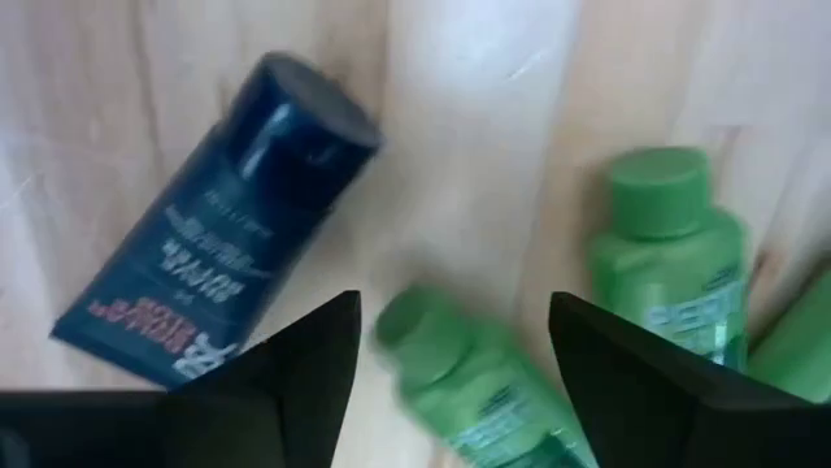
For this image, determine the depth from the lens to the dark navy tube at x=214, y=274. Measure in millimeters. 91 mm or so.
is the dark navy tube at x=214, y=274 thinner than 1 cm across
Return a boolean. false
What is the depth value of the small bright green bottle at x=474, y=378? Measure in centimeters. It's 11.4 cm away.
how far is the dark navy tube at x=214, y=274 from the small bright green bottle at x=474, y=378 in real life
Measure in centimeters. My estimate is 7.0 cm.
